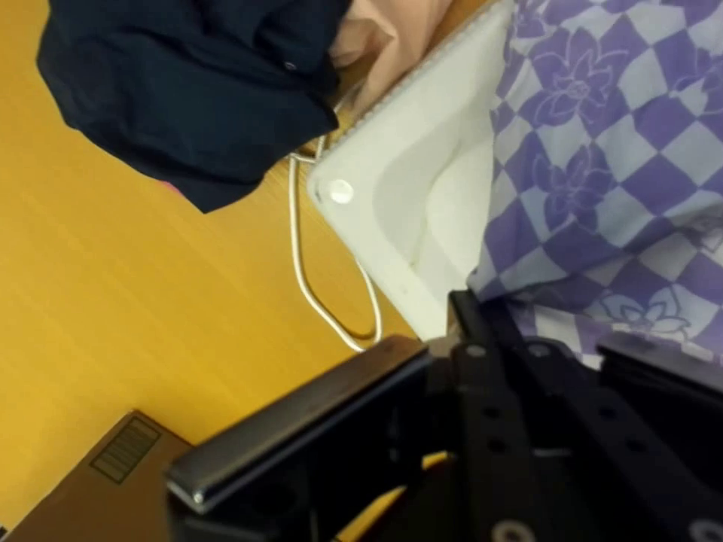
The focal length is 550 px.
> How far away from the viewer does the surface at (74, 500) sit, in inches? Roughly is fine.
Approximately 21 in.
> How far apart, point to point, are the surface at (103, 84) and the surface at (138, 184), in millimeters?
Approximately 171 mm.
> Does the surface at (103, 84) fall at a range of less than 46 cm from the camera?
Yes.
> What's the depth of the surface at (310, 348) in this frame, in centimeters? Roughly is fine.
Approximately 54 cm.
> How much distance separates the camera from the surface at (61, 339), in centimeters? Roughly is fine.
Approximately 63 cm.
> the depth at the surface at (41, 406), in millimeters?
Approximately 691 mm.
